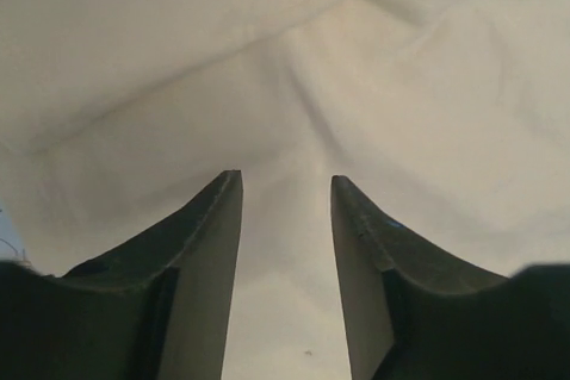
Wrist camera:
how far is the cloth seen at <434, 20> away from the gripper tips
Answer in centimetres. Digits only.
8
